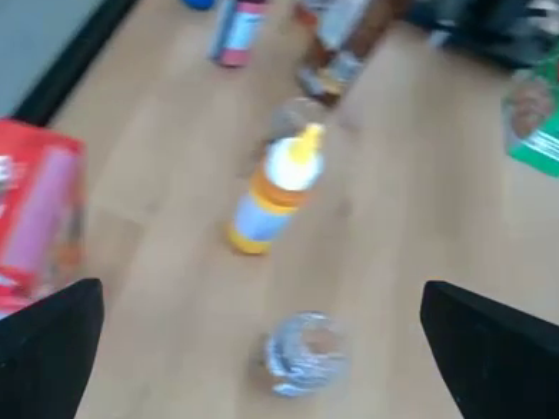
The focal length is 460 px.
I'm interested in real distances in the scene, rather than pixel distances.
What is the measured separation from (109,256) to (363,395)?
0.188 m

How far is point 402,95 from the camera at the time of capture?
1.575ft

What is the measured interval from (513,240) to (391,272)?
13.6cm

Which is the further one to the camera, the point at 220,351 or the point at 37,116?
the point at 37,116

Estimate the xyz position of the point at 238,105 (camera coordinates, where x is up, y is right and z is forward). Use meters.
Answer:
(0.089, -0.037, 0.399)

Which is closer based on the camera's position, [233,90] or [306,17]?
[233,90]

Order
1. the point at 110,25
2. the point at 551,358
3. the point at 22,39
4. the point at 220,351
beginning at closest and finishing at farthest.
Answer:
the point at 551,358 < the point at 220,351 < the point at 110,25 < the point at 22,39

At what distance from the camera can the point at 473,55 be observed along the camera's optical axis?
561mm

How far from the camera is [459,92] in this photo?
1.688ft

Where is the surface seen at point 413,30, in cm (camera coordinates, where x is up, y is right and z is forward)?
(20.1, 14.9, 54.8)

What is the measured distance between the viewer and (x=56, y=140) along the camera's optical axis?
7.12 inches

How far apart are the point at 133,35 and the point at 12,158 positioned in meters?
0.272

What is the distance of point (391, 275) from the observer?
362mm

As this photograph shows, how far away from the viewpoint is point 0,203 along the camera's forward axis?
0.157m

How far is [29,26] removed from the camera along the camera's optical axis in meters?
1.408

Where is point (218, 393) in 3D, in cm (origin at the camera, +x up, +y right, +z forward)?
(-11.1, -3.7, 27.3)

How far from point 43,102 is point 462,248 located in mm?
353

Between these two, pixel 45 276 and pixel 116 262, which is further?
pixel 116 262

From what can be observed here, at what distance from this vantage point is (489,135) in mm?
494

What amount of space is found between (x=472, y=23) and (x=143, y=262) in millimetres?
454

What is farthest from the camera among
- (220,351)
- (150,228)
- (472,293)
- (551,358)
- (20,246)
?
(150,228)

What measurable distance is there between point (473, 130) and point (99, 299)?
0.463 metres

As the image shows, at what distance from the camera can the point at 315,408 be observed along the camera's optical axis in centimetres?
28.9
